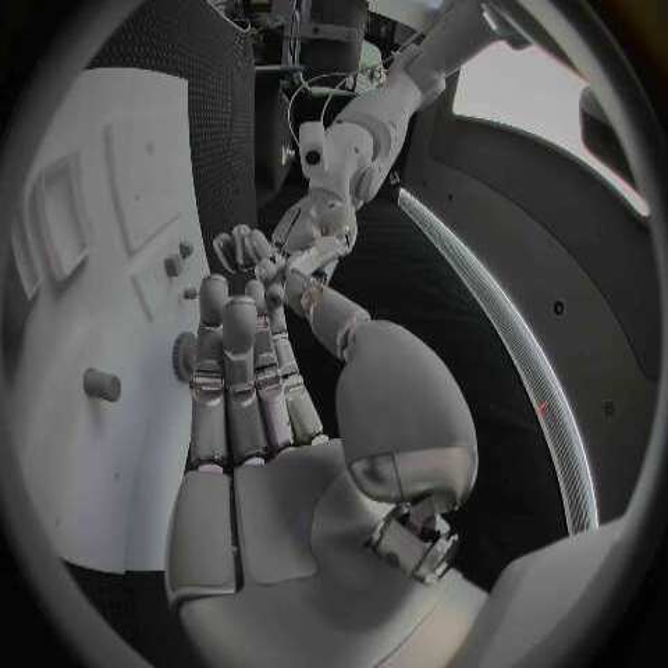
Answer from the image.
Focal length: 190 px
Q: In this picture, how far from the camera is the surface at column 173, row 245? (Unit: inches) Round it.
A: The depth is 8 inches.
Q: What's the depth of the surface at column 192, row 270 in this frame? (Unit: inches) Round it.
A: 10 inches.
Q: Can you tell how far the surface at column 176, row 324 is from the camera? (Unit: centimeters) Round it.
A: 22 centimeters.
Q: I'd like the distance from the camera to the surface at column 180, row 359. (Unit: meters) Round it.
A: Roughly 0.22 meters from the viewpoint.
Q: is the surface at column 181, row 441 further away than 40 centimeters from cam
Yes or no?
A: no
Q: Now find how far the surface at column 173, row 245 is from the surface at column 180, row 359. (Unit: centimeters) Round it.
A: roughly 13 centimeters
